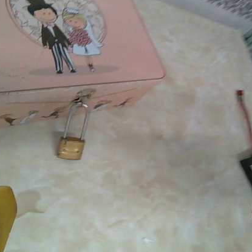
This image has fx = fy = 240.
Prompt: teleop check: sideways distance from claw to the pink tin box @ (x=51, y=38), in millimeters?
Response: Left 91 millimeters.

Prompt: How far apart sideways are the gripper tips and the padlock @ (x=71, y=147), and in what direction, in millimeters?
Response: Left 76 millimeters.

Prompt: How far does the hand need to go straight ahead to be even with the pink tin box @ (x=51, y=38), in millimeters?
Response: About 203 millimeters.

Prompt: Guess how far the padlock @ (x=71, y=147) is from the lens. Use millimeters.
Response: About 291 millimeters.

